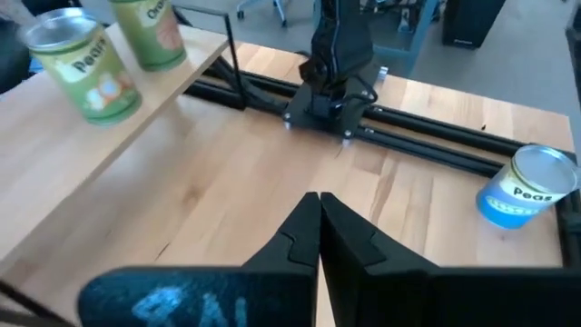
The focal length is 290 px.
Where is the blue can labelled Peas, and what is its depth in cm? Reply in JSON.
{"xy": [526, 185], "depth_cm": 33.2}
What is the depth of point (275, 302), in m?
0.033
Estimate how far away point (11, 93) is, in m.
0.370
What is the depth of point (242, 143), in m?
0.501
